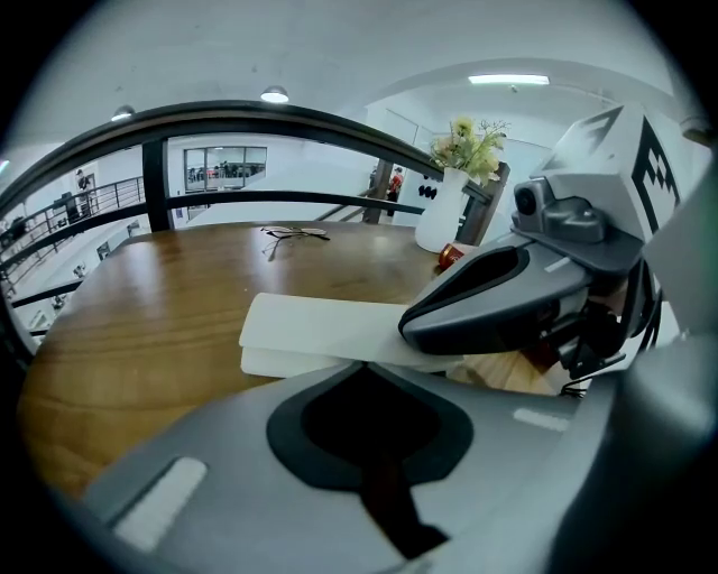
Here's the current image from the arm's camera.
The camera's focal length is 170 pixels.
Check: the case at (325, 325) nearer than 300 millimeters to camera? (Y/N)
Y
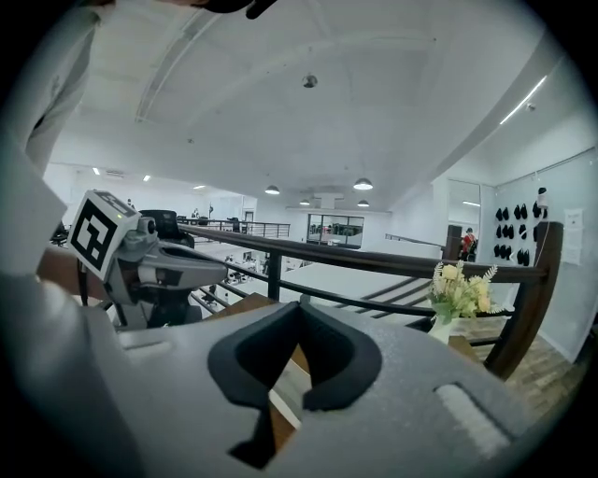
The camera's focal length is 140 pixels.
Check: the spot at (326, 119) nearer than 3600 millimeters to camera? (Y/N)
Y
